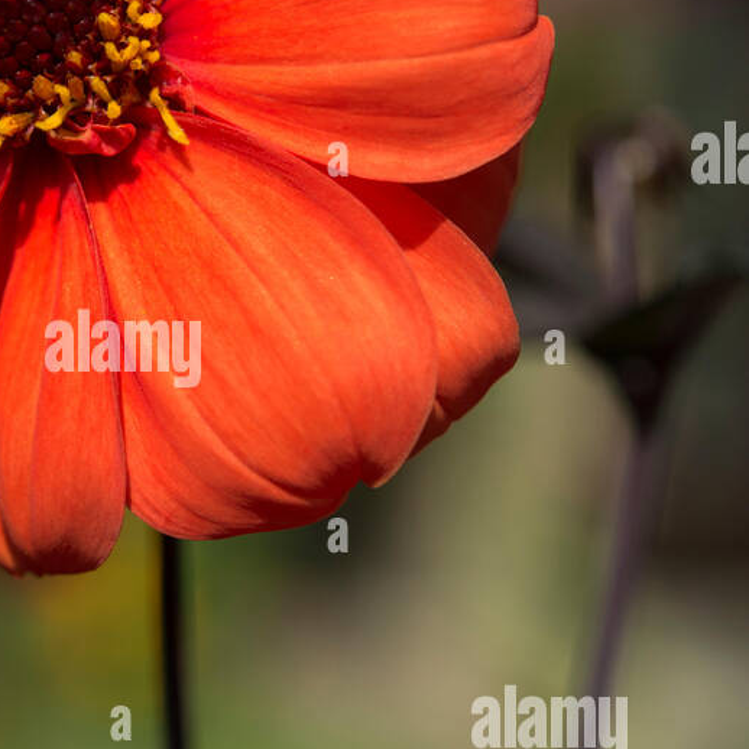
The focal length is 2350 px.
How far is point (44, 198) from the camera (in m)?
0.196
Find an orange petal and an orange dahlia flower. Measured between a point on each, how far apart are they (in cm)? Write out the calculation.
Orange petal: pixel (262, 330), depth ≈ 18.4 cm
Orange dahlia flower: pixel (113, 110), depth ≈ 19.3 cm
Difference across the image ≈ 2.2 cm
Depth difference = 19.3 - 18.4 = 0.9 cm
Distance = sqrt(difference across the image^2 + depth difference^2) = sqrt(2.2^2 + 0.9^2) = 2.4 cm
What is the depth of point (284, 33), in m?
0.189
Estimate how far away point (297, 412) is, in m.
0.181
